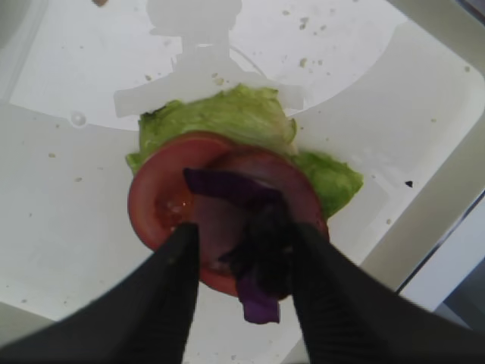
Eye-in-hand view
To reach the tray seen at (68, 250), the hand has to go left.
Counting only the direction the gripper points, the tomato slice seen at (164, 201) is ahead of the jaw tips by 1.6 inches.
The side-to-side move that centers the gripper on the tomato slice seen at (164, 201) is 1.4 inches to the left.
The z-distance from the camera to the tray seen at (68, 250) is 7.7 inches.
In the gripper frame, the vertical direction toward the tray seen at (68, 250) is down.
